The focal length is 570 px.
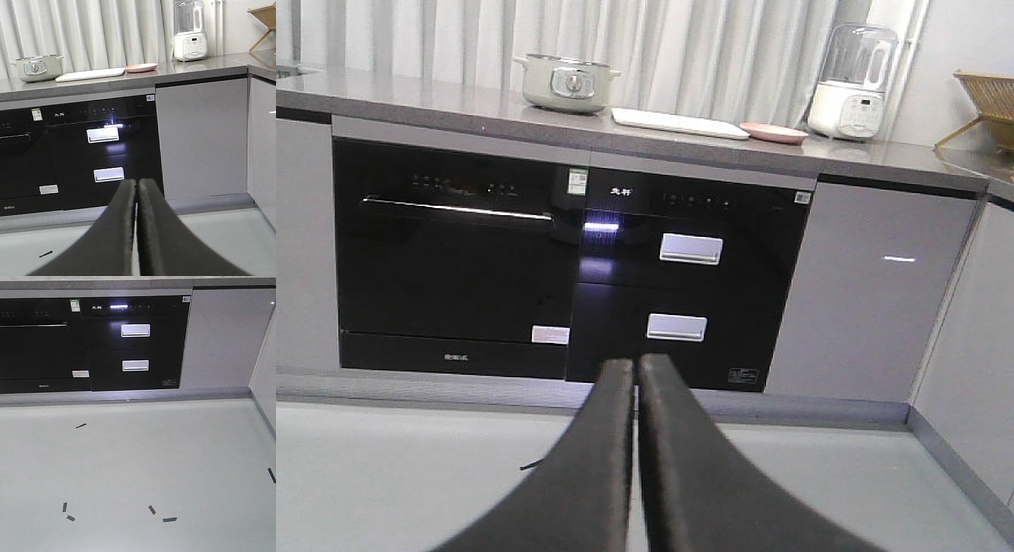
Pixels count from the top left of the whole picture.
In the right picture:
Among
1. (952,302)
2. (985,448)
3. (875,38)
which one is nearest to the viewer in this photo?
(985,448)

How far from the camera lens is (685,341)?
162.2 cm

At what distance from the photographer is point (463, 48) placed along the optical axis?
187.9 cm

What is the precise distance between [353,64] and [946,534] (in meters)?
2.175

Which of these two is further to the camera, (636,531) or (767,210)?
(767,210)

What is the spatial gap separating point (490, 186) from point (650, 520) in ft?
4.447

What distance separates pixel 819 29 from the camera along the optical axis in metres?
1.951

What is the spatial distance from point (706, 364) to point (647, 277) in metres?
0.336

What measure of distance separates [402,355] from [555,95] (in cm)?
81.0

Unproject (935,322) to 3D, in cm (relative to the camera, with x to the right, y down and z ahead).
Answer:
(88.3, 20.8, 167.8)

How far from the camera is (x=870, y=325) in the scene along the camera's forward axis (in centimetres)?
166.1

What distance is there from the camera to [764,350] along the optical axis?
1657 mm

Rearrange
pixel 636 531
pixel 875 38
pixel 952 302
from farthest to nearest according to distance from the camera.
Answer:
1. pixel 875 38
2. pixel 952 302
3. pixel 636 531

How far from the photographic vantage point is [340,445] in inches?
55.82

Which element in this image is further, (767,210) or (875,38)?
(875,38)

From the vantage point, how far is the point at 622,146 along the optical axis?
138.6 cm

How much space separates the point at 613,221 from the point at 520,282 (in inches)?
11.47

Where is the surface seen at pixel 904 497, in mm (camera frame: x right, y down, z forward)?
(723, 657, 1532)

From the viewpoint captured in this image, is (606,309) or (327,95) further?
(606,309)

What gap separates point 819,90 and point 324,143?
4.920 feet

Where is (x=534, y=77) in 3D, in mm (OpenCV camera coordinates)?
(-267, -473, 1551)

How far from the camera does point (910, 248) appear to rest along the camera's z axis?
1.577m

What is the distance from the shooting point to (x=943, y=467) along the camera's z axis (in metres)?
1.665
